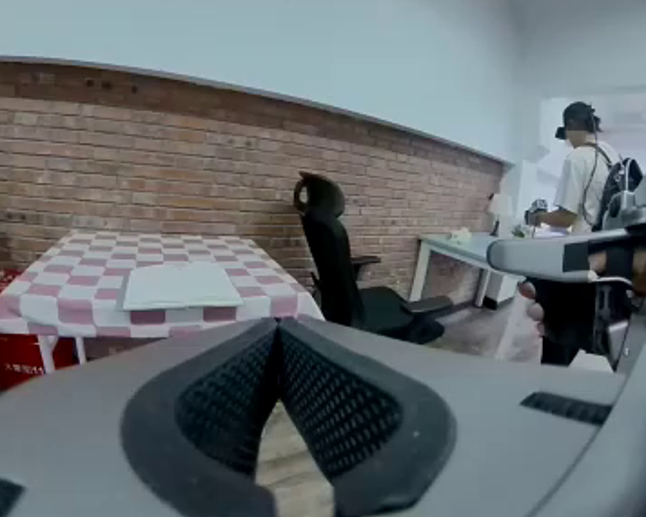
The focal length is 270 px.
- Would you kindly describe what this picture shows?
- Seen past a dark gripper, a room with a brick wall holds a table with a pink and white checked cloth, a black office chair, a desk with a lamp, and a person in a white shirt and dark cap.
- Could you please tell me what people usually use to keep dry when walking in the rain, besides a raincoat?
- An umbrella
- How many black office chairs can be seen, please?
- There is one black office chair.
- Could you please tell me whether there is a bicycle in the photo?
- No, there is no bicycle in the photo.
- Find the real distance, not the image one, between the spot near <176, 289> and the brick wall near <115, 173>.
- roughly 66.5 cm
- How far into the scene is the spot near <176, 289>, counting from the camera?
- roughly 64.3 cm
